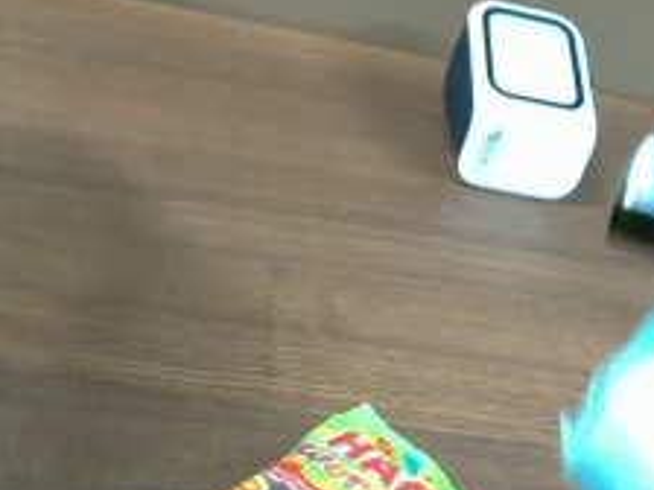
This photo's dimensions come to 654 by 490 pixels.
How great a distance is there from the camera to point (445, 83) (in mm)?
736

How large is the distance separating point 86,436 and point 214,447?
0.060 m

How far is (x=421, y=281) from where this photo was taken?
57.9 centimetres

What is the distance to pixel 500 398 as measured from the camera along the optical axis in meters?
0.528

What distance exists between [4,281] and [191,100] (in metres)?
0.214

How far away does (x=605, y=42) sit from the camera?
79.4 centimetres

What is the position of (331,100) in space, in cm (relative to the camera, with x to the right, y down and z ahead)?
(0.2, -10.7, 69.8)

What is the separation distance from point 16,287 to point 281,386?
148mm

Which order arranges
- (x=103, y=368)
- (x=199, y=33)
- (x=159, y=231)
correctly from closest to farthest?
(x=103, y=368), (x=159, y=231), (x=199, y=33)

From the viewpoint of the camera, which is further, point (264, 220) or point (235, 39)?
point (235, 39)

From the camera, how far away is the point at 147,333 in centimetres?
49.1

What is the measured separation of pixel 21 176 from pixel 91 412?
173 mm

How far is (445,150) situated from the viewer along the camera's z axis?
2.266 ft

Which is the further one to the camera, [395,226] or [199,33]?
[199,33]

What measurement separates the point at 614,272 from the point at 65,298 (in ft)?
1.162

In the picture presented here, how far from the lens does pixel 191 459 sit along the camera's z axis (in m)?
0.445

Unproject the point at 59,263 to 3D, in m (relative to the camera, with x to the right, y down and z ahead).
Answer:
(-0.146, 0.010, 0.509)

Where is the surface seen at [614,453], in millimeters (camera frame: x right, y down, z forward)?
(92, 67, 319)

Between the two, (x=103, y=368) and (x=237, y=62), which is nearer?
(x=103, y=368)

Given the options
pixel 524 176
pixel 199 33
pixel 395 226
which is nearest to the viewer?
pixel 395 226

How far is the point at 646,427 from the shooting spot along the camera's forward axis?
12.45 inches

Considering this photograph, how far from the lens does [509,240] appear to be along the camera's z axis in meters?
0.632

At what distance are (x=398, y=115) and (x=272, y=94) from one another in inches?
3.78
